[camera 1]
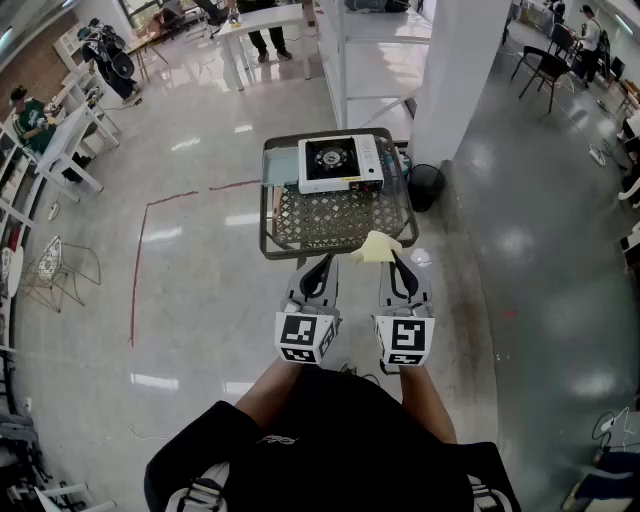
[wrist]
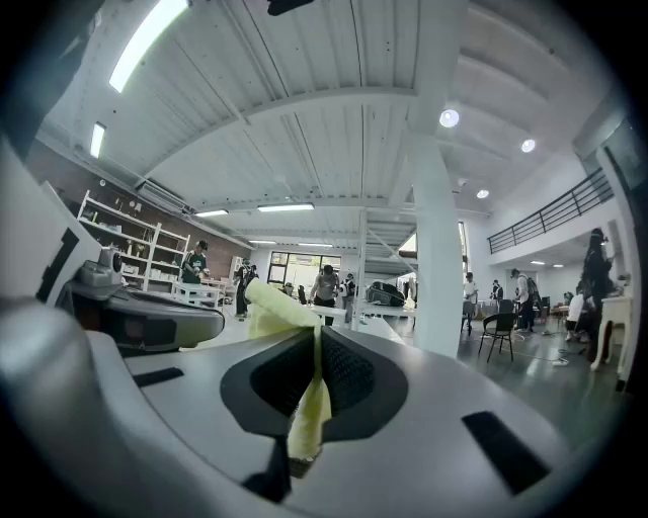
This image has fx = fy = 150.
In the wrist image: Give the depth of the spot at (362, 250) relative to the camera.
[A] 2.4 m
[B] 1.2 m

B

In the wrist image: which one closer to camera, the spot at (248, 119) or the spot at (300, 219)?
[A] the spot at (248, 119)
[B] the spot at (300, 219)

A

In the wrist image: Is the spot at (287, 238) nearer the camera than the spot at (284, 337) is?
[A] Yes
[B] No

B

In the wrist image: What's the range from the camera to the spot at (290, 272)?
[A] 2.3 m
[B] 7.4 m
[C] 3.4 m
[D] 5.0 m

D

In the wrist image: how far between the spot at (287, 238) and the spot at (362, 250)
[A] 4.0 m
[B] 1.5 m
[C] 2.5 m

A

